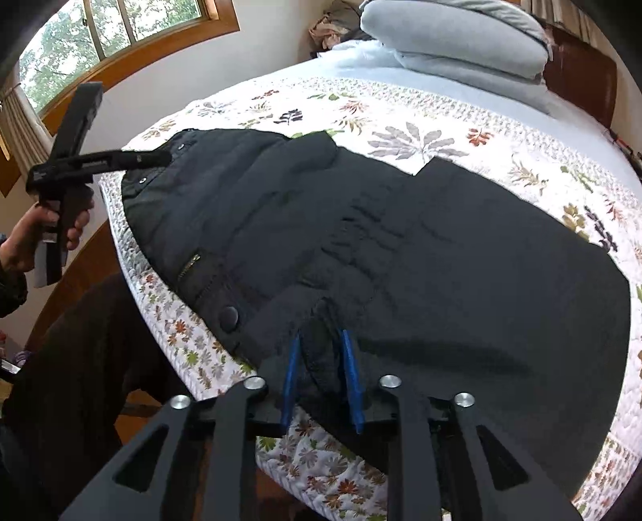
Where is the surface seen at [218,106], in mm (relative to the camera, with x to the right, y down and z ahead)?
(-313, -505, 575)

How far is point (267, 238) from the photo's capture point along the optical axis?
0.18 meters

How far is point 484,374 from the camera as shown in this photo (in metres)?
0.12

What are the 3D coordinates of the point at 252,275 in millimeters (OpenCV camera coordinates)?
(-49, 1, 171)

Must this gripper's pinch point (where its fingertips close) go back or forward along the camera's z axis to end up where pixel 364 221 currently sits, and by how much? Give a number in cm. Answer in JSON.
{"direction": "forward", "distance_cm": 4.6}

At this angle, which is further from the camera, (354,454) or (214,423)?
(354,454)

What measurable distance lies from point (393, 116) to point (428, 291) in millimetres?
421

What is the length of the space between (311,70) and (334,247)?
975mm

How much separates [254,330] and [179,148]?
31.7cm

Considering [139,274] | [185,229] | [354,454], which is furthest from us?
[139,274]

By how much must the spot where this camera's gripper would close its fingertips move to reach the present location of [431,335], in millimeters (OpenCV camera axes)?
(62, 0, 1)

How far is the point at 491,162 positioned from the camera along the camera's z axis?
0.906ft

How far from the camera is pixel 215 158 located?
0.867 ft

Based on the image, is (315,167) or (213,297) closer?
(213,297)

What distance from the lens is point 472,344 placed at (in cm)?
12.4

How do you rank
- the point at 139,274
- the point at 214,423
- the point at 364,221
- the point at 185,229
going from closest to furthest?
1. the point at 214,423
2. the point at 364,221
3. the point at 185,229
4. the point at 139,274

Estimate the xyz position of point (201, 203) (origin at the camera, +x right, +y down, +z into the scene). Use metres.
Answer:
(-0.124, -0.071, 0.226)

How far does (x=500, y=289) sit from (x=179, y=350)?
26.2 cm

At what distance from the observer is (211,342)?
0.19m

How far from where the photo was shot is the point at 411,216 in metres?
0.17

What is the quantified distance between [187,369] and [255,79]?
1074mm

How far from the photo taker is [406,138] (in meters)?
0.34

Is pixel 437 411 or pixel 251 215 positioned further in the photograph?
pixel 251 215

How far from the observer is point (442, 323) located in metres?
0.13

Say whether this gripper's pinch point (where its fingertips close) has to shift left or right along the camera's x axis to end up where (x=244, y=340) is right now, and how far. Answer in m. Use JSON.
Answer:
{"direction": "left", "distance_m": 0.052}

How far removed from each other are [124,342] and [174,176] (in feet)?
0.73

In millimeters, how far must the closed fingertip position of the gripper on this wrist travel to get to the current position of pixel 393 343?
40
